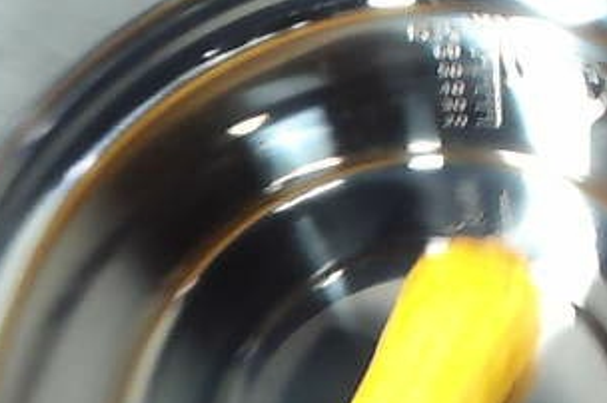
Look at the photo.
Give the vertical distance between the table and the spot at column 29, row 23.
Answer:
It's 0 millimetres up.
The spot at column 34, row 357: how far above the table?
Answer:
Its height is 110 millimetres.
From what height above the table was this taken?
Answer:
It's 312 millimetres up.
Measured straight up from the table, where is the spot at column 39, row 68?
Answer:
Its height is 0 millimetres.
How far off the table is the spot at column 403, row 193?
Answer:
Its height is 64 millimetres.
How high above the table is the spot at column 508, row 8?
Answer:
It's 123 millimetres up.
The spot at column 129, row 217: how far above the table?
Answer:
Its height is 107 millimetres.
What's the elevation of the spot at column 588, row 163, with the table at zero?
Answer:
It's 78 millimetres up.
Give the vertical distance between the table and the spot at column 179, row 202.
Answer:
Its height is 96 millimetres.
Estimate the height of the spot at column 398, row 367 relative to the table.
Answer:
It's 89 millimetres up.
